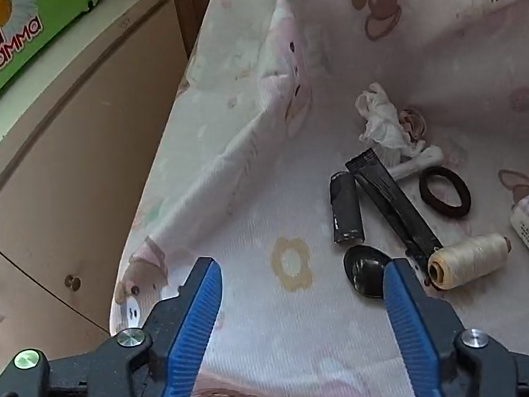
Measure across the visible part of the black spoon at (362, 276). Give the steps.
Physical span: about 2.8 cm
Edge pixels: (359, 294), (370, 246)
Span in the image = sqrt((370 - 359)^2 + (294 - 246)^2) = 49 px
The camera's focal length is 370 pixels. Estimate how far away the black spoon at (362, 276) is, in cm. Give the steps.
Distance = focal length * physical span / span in the image = 370 * 2.8 / 49 = 21.1 cm
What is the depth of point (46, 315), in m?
0.343
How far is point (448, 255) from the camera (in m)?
0.186
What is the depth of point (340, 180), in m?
0.237
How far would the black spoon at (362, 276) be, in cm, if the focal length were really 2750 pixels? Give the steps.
Distance = focal length * physical span / span in the image = 2750 * 2.8 / 49 = 157.1 cm
